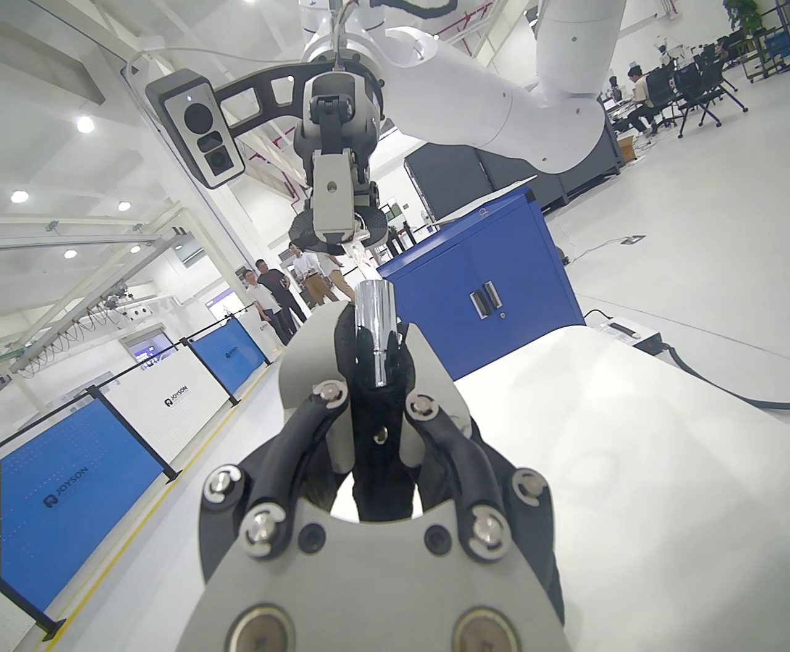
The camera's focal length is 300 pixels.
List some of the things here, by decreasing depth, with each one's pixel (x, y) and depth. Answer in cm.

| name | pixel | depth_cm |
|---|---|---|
| white barrier panel | [263, 334] | 561.7 |
| blue barrier panel | [229, 351] | 471.1 |
| cardboard box | [626, 144] | 412.7 |
| black office chair | [661, 94] | 397.7 |
| dark gray cabinet | [446, 178] | 366.6 |
| white barrier panel | [167, 402] | 331.8 |
| blue metal cabinet | [492, 281] | 109.4 |

